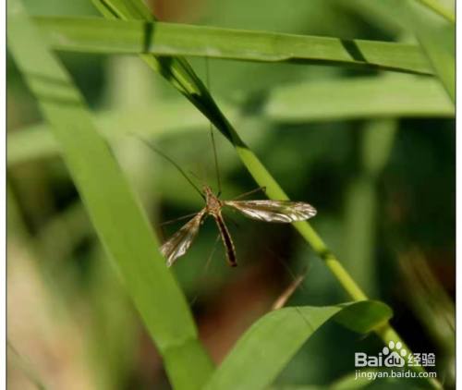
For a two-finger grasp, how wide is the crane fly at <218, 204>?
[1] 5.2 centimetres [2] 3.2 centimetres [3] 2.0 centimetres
[2] 3.2 centimetres
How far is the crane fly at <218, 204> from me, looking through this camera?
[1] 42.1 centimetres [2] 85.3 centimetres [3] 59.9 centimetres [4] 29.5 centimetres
[4] 29.5 centimetres
